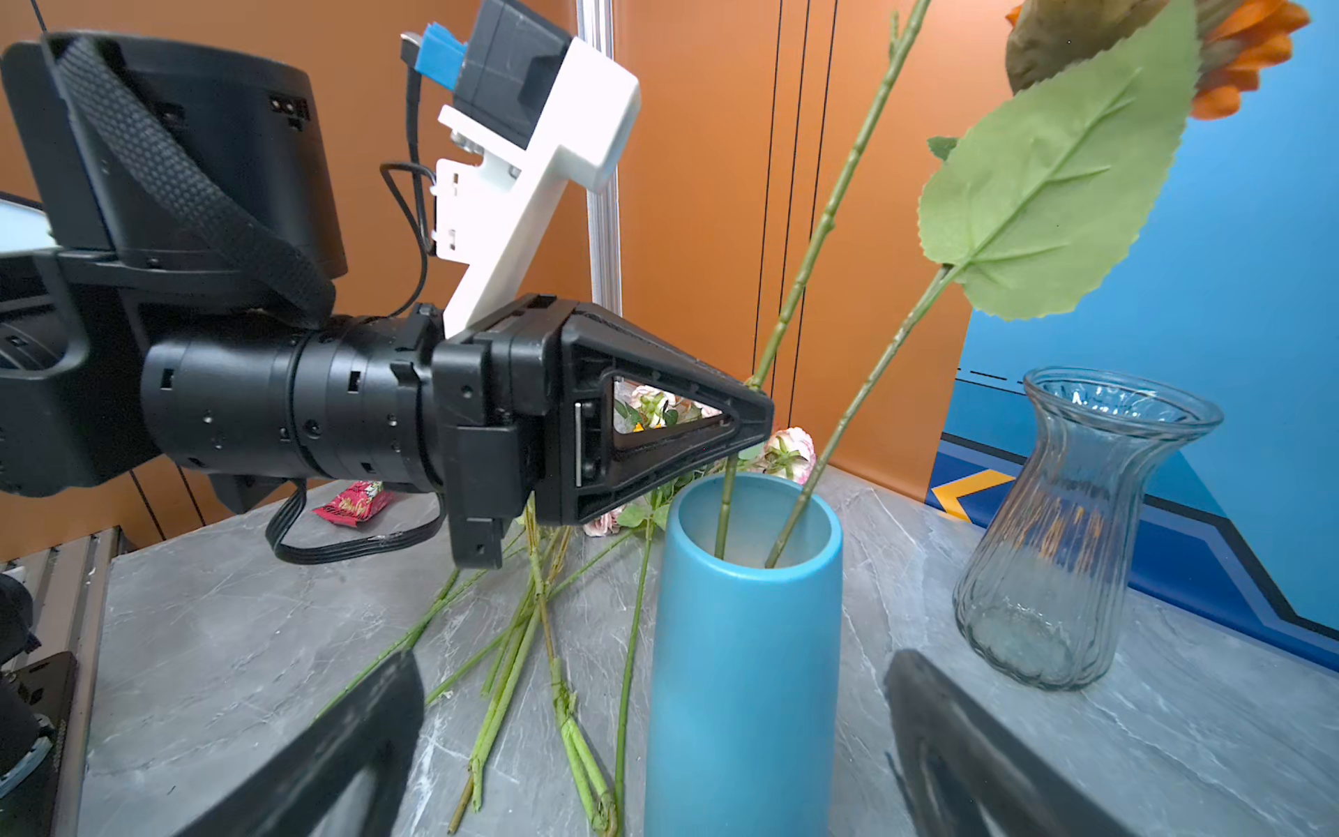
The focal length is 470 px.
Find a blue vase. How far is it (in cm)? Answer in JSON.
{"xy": [745, 652], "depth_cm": 17.2}
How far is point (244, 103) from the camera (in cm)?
12.6
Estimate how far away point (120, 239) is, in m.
0.125
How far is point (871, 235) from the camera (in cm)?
57.4
